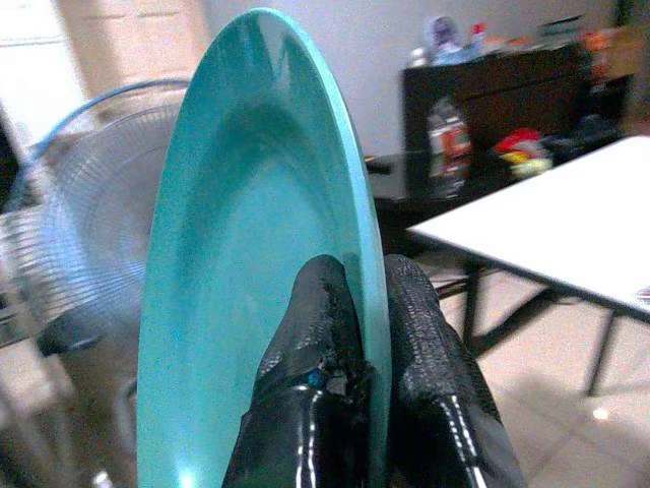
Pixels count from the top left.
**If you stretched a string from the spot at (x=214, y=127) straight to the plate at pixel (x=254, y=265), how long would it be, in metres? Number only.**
0.059

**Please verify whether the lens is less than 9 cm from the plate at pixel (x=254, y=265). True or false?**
False

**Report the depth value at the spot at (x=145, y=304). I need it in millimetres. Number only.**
208

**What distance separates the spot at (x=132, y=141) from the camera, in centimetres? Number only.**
55.3

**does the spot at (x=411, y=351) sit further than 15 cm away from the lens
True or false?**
False

